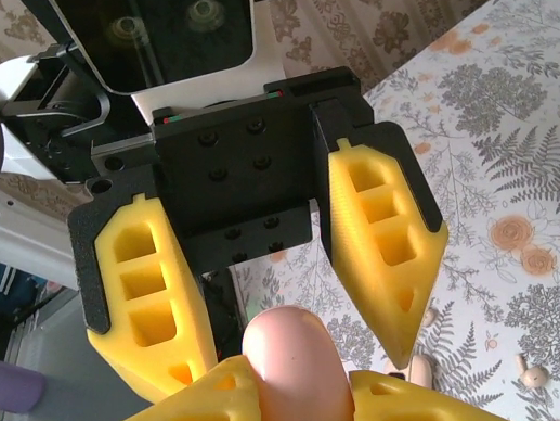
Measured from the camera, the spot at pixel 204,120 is 139 millimetres away.
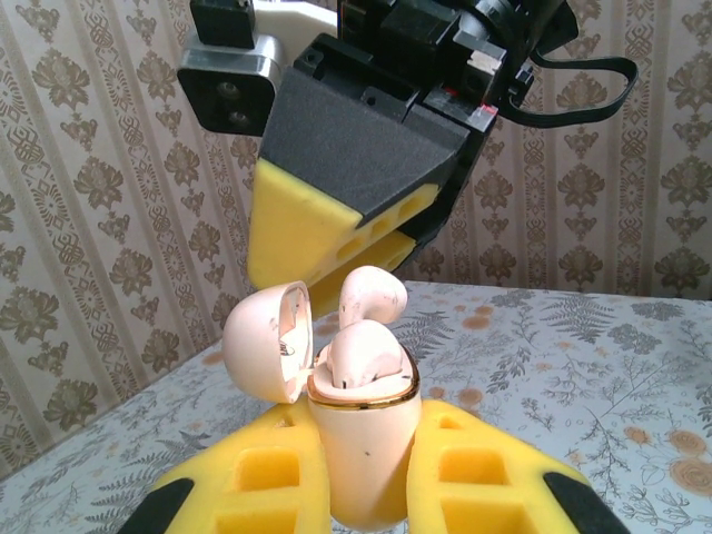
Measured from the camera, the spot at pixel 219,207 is 782 millimetres away.
